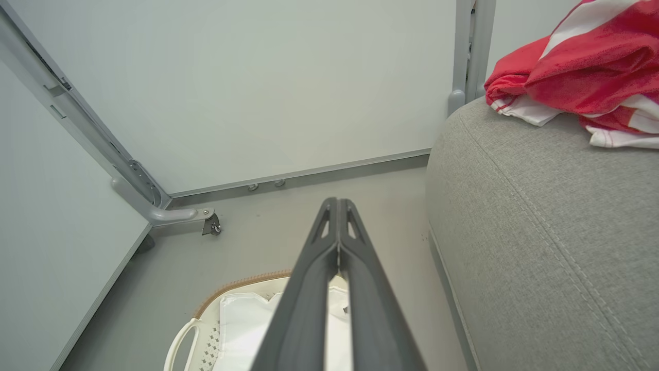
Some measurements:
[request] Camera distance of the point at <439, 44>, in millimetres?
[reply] Somewhere near 558 millimetres.
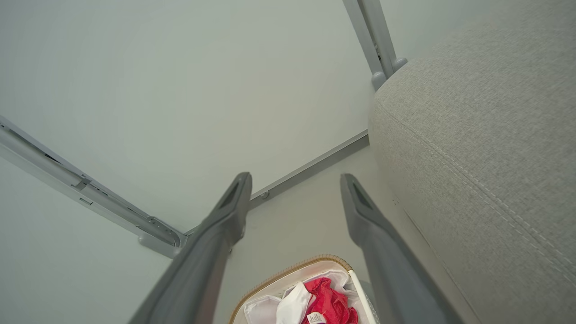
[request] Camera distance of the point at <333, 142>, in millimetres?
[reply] Somewhere near 760 millimetres.
